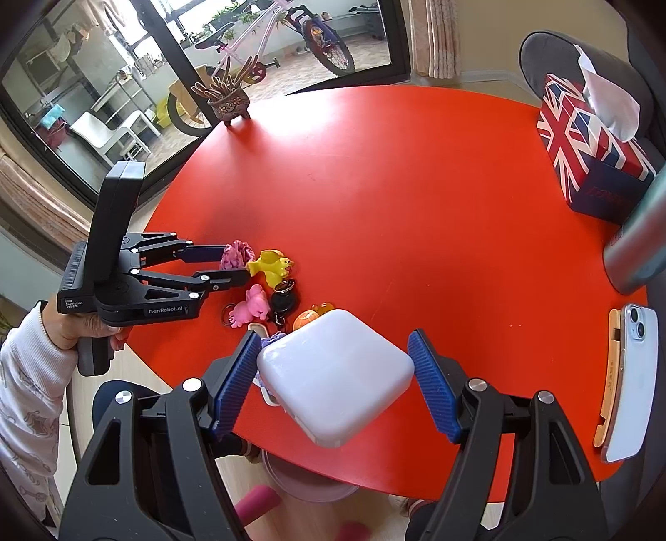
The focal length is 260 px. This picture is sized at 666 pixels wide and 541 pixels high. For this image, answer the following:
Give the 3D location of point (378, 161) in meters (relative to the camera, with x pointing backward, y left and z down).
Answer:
(-0.277, -0.053, -0.126)

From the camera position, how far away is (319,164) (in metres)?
0.301

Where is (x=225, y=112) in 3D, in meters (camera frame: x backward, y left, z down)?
(-0.388, 0.203, -0.297)

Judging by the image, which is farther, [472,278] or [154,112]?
[154,112]

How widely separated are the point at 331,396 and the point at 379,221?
0.602 feet

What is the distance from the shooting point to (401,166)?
265mm

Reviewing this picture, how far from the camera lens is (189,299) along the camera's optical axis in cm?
16.4

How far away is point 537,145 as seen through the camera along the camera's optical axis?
23.0 centimetres

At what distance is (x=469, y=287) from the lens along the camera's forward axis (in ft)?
0.627

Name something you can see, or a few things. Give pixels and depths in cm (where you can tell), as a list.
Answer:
- phone (632, 387)
- bin (308, 485): 39.4 cm
- white square box (333, 375): 9.9 cm
- pink ball (236, 254): 23.1 cm

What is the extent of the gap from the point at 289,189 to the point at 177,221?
0.640ft

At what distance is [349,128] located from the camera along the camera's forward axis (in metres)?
0.320

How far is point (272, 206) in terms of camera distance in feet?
0.950

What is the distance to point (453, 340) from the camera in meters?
0.178

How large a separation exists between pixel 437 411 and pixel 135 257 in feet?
0.792

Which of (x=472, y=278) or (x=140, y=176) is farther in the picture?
(x=472, y=278)

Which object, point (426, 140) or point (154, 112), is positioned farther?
point (154, 112)

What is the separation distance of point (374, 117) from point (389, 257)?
230 mm
